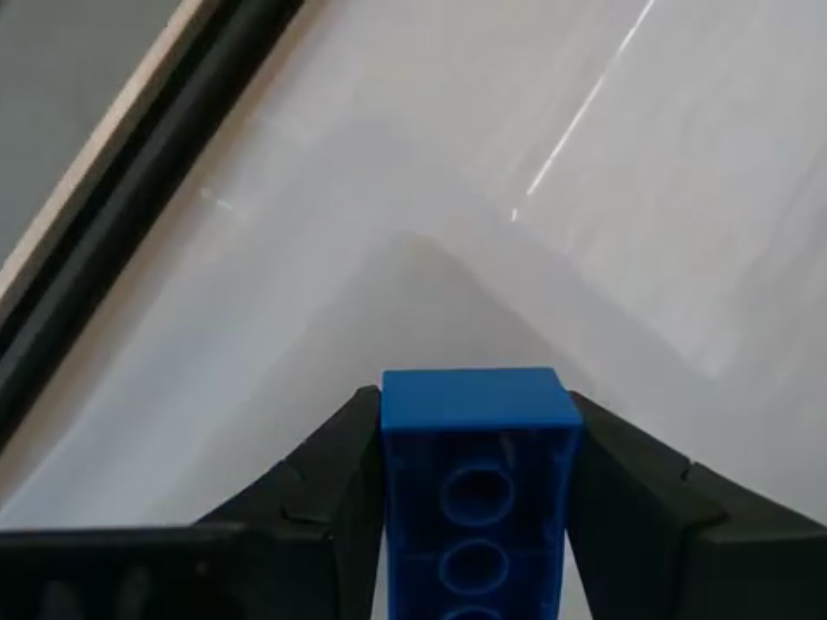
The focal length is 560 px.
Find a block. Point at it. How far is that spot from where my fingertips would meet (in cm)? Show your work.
Where the fingertips would meet: at (472, 413), depth ≈ 11.0 cm
Block: at (479, 423), depth ≈ 8.5 cm
Forward = object depth − fingertip depth = 8.5 − 11.0 = -2.5 cm
Right of the fingertips ≈ -0.1 cm
Down from the fingertips ≈ -0.2 cm
Straight-line distance = √(forward² + right² + down²) = √((-2.5)² + (-0.1)² + (-0.2)²) = 2.5 cm
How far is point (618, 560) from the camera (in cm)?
7.5
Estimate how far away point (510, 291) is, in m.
0.19
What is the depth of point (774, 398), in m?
0.18
